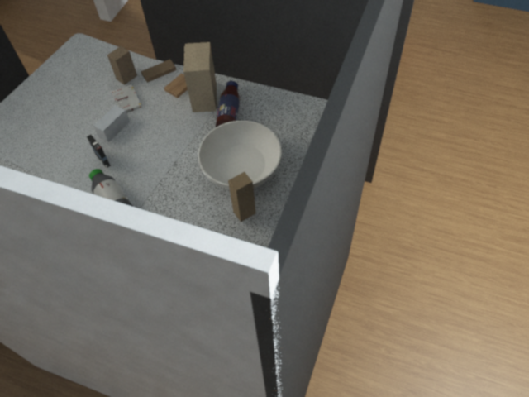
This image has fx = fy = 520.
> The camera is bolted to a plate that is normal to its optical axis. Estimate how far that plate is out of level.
~33°
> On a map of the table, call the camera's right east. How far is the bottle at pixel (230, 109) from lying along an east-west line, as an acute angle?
~85°
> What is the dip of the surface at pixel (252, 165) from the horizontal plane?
~0°
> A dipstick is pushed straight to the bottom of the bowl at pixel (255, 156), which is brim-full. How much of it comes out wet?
~1.7 in
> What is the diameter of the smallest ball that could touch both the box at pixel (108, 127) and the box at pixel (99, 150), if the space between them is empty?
~1.3 in
